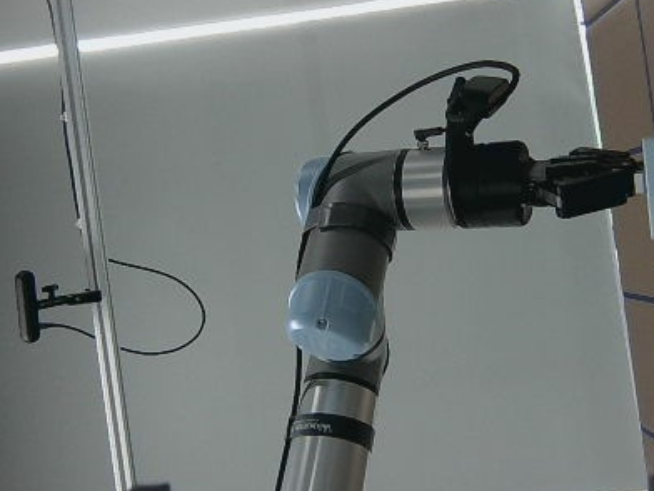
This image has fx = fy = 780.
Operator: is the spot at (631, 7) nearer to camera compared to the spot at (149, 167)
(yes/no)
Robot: yes
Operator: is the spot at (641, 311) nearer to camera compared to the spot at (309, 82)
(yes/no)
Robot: yes
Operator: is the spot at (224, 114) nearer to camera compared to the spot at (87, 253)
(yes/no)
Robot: no
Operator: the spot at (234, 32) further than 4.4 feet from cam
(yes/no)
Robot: yes
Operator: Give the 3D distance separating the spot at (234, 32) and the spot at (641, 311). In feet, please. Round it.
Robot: 6
